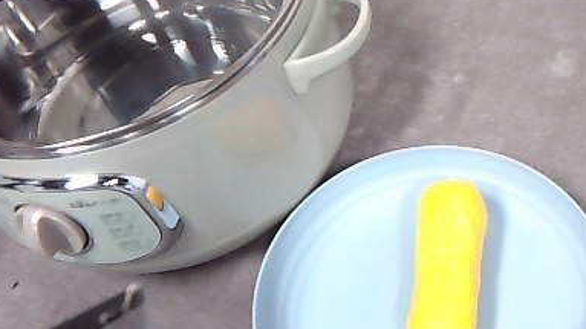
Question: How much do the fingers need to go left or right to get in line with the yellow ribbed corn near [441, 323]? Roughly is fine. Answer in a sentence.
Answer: To line the gripper up with the yellow ribbed corn near [441, 323], it needs to move 30 mm right.

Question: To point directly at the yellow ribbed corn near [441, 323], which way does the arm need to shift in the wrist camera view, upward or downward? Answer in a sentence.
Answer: To line up on the yellow ribbed corn near [441, 323], the camera view shows the gripper should go down.

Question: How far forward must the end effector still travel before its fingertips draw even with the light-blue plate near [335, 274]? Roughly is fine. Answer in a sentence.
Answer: Moving straight along its axis, the tool tip reaches the level of the light-blue plate near [335, 274] after 252 mm.

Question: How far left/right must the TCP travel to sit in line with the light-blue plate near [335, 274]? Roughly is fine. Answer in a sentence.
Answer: Relative to the jaws, the side-to-side position of the light-blue plate near [335, 274] is 29 mm left.

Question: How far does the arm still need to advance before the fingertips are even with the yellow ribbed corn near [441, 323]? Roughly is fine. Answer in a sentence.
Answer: Along the gripper's pointing direction, the yellow ribbed corn near [441, 323] lies ahead of the fingertips by 189 mm.

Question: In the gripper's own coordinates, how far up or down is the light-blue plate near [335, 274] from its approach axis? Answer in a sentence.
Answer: In the gripper's own frame, the vertical correction needed to align with the light-blue plate near [335, 274] is 136 mm down.

